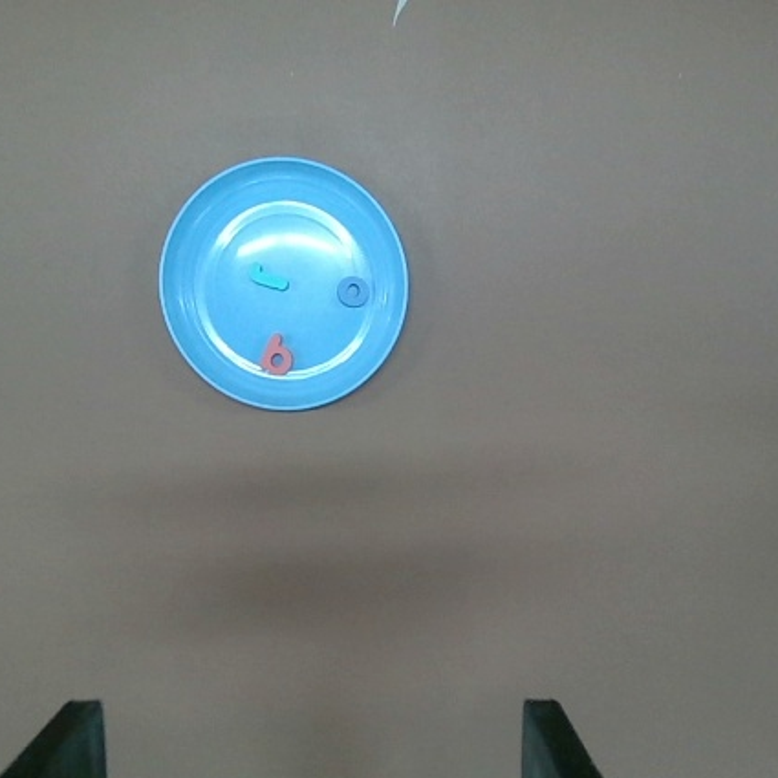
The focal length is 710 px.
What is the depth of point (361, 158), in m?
0.570
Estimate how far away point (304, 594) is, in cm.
64.1
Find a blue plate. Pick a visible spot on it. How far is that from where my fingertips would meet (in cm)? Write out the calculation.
Where the fingertips would meet: pixel (316, 715), depth ≈ 16.4 cm
Blue plate: pixel (284, 266), depth ≈ 57.8 cm
Ahead = object depth - fingertip depth = 57.8 - 16.4 = 41.4 cm
Right of the fingertips ≈ -5.2 cm
Down from the fingertips ≈ -21.0 cm
Total distance = sqrt(ahead^2 + right^2 + down^2) = sqrt(41.4^2 + (-5.2)^2 + (-21.0)^2) = 46.7 cm
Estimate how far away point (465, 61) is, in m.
0.558
